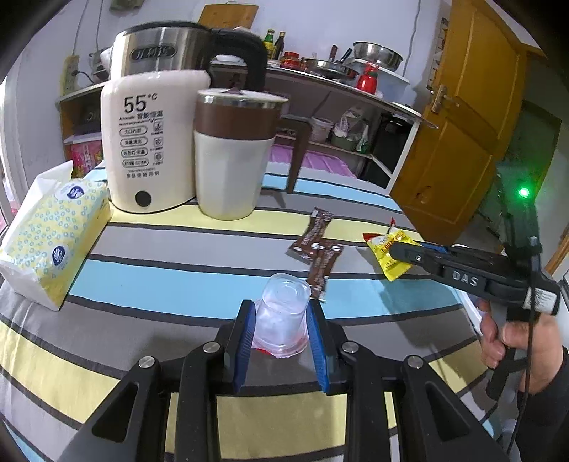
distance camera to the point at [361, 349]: 7.6 cm.
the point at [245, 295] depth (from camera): 17.4 cm.
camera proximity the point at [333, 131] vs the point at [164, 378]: The point at [164, 378].
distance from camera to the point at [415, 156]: 93.9 cm.
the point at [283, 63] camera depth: 80.0 cm.
